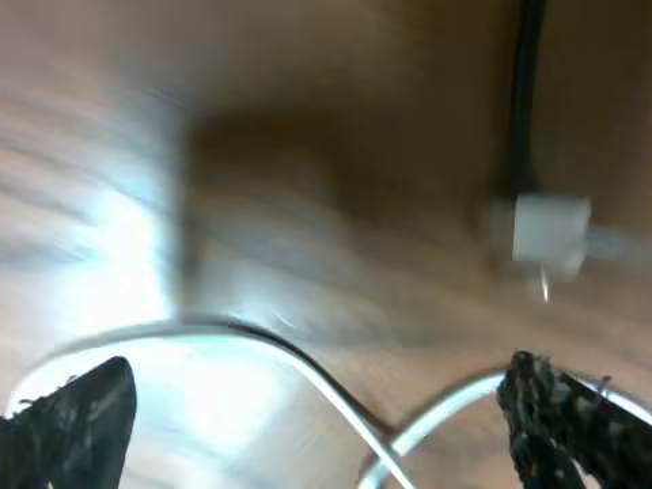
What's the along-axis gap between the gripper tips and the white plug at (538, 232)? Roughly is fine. Estimated 3 cm.
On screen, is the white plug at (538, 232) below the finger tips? No.
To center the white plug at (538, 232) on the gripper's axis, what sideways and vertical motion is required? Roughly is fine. The gripper should go 6 cm right and 3 cm up.
